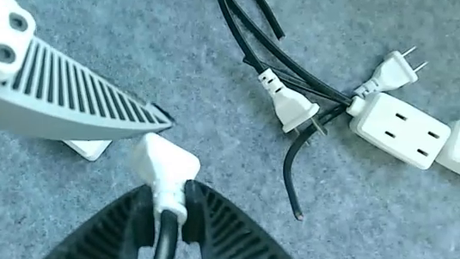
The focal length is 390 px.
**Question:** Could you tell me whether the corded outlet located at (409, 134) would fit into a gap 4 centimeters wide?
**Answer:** yes

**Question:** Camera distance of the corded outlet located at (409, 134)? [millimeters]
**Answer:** 225 millimeters

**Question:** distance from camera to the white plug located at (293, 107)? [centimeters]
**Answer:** 23.0 centimeters

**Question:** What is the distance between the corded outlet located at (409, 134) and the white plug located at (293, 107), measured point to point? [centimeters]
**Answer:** 6.8 centimeters

